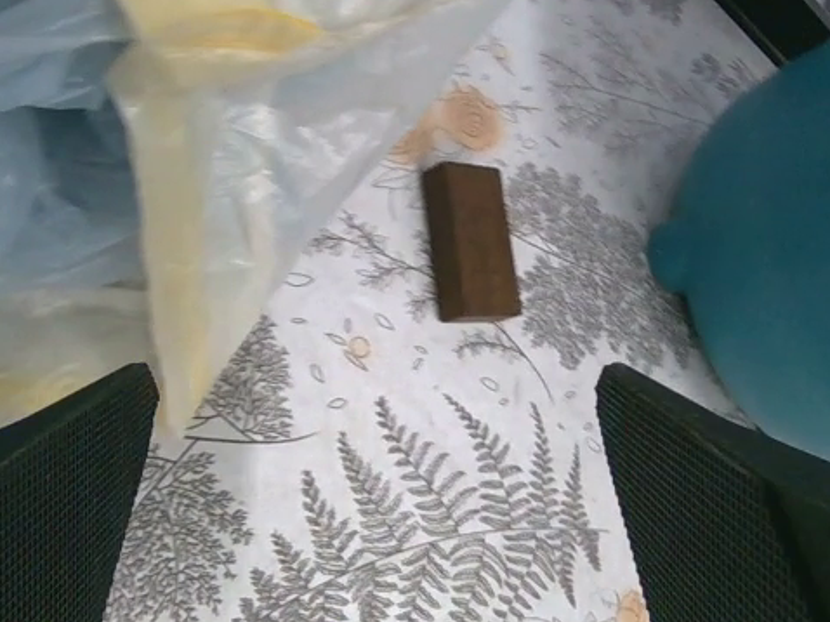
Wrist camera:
the small brown block at (474, 277) along-axis distance ahead of gripper (inches): 4
